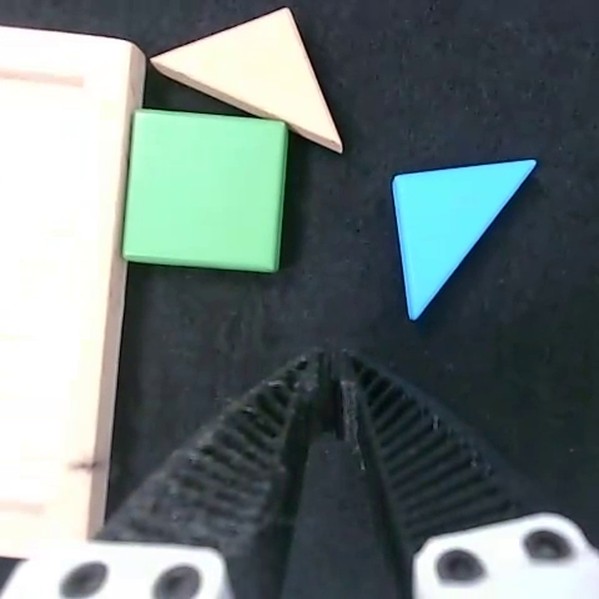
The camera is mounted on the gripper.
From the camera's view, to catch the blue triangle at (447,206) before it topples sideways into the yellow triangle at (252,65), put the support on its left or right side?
left
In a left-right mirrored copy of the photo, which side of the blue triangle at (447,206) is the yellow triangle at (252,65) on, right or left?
right
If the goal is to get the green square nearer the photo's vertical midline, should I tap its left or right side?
left
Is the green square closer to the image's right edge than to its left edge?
no
